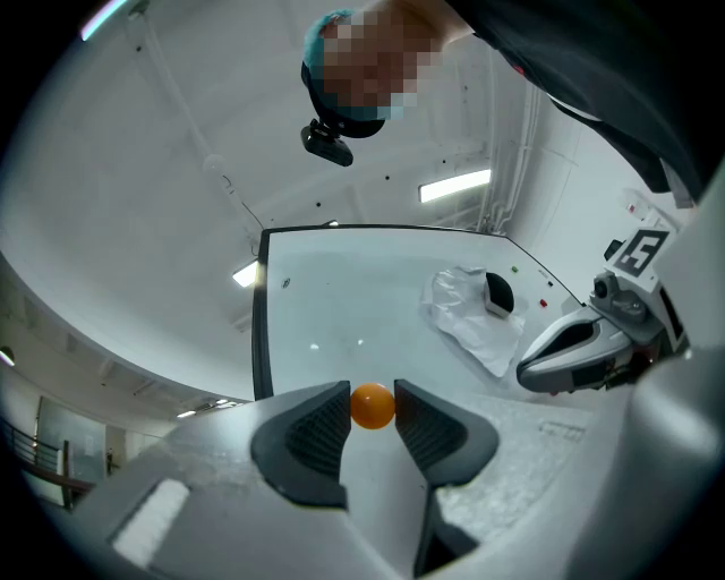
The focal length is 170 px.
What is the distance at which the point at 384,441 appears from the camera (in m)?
0.14

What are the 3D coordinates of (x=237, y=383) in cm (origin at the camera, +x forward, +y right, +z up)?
(226.7, -214.9, -154.5)

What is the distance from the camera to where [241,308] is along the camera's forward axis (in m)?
2.66

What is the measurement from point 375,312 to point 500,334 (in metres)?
0.23

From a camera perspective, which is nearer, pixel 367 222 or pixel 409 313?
pixel 409 313

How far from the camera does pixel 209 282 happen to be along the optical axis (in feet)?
6.83

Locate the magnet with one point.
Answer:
[543, 303]

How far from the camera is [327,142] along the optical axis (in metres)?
0.21

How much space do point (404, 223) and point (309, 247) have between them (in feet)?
9.62

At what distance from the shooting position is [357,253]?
0.37m

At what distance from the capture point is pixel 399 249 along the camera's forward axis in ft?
1.36

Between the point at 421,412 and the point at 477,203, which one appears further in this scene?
the point at 477,203

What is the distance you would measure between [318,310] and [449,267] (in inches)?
12.79

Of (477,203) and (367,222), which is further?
(477,203)

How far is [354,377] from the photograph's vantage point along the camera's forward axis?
18.4 cm

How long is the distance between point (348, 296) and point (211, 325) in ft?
11.61

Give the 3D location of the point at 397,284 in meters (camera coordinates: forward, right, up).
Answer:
(0.315, 0.059, 0.013)

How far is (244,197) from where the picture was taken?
1.72 m
